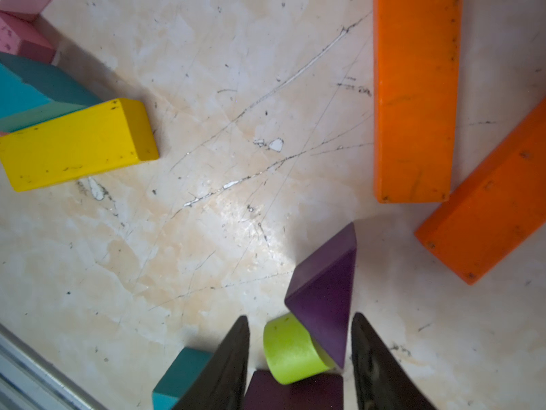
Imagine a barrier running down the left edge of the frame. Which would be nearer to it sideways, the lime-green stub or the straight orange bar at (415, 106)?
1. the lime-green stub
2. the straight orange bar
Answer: 1
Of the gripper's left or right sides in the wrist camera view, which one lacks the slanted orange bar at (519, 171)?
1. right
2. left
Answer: 2
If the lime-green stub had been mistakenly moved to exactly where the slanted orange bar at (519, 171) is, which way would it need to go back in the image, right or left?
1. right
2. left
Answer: 2
